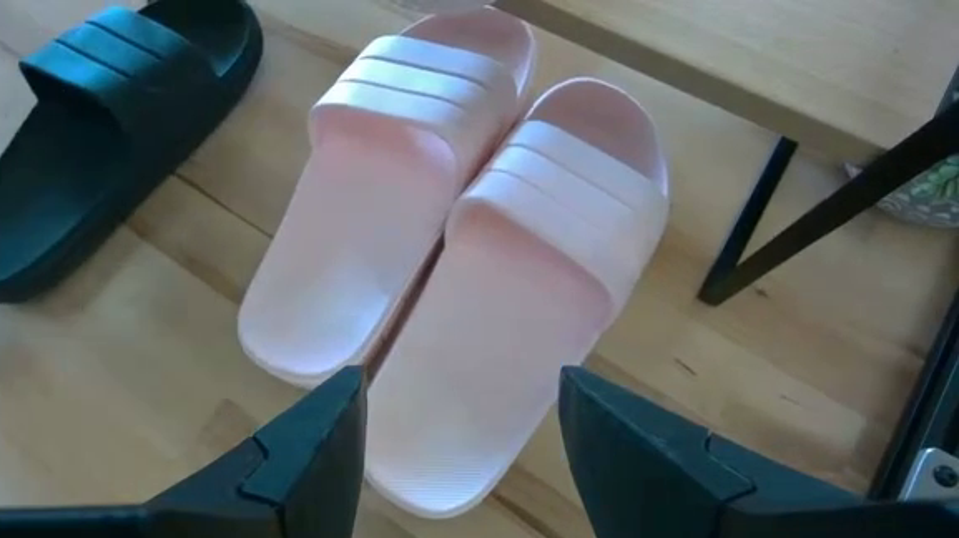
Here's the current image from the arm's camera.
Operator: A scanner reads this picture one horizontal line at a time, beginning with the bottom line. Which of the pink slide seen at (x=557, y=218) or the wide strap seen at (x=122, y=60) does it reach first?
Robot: The pink slide
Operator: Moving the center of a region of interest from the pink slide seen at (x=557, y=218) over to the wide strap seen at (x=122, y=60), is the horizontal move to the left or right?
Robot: Left
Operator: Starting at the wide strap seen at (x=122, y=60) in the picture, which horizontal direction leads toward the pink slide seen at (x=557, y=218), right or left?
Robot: Right
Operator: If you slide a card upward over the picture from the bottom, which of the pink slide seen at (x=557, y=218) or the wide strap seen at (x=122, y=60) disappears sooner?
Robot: The pink slide
